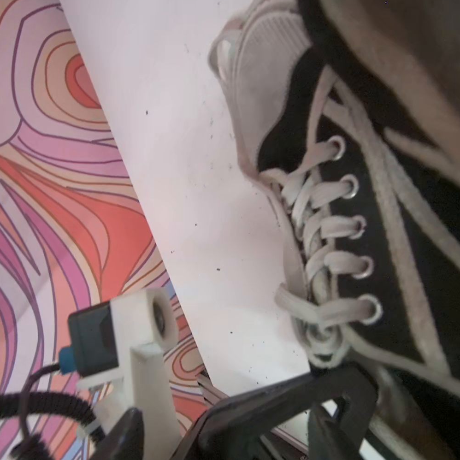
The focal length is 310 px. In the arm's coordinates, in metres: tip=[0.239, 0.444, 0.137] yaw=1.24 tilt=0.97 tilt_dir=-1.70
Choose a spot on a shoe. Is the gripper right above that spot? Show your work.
Shoe: pixel (406, 290)
Spot straight below the gripper: (440, 267)
Offset right in the picture ≈ 0.011 m (measured parallel to the ground, though from here the point appears left of the landing spot)
Offset up in the picture ≈ 0.030 m (measured parallel to the ground, though from here the point appears below the landing spot)
Picture right, in the arm's axes = (cos(yaw), sin(yaw)) = (cos(1.24), sin(1.24)) = (0.325, 0.946)
Picture up, in the arm's axes = (-sin(yaw), cos(yaw)) = (-0.946, 0.325)
Move = offset right × picture right + offset up × picture up = 0.011 × (0.325, 0.946) + 0.030 × (-0.946, 0.325) = (-0.025, 0.020) m
Target = tip + move = (0.239, 0.444) + (-0.025, 0.020) = (0.214, 0.464) m
Distance to move = √((-0.025)² + 0.020²) = 0.032 m
Lined up (within 0.02 m)? 0.032 ≥ 0.02, so no
